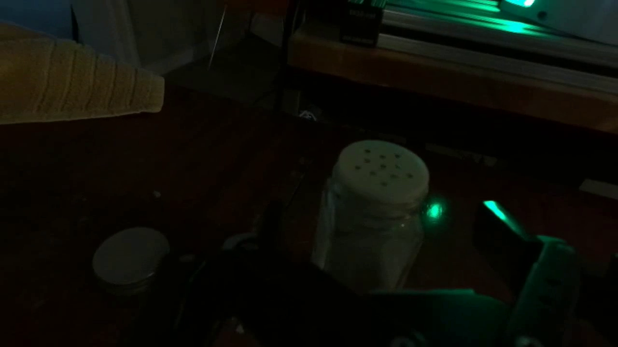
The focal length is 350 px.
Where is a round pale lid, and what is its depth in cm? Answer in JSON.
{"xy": [131, 256], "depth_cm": 21.7}
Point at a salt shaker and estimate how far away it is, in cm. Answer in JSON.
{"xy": [377, 217], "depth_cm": 14.4}
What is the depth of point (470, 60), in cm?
34.3
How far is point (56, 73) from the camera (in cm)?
36.3
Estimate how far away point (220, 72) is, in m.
2.166
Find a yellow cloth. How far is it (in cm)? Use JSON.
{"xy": [77, 84], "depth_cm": 36.4}
